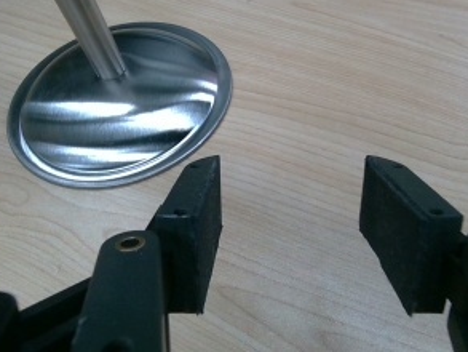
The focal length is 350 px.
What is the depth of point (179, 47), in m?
0.249
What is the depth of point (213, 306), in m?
0.159
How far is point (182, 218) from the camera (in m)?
0.073
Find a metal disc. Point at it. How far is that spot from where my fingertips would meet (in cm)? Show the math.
Where the fingertips would meet: at (290, 180), depth ≈ 11.2 cm
Metal disc: at (99, 132), depth ≈ 21.0 cm
Ahead = object depth - fingertip depth = 21.0 - 11.2 = 9.8 cm
Right of the fingertips ≈ -10.8 cm
Down from the fingertips ≈ -2.3 cm
Total distance = sqrt(ahead^2 + right^2 + down^2) = sqrt(9.8^2 + (-10.8)^2 + (-2.3)^2) = 14.8 cm
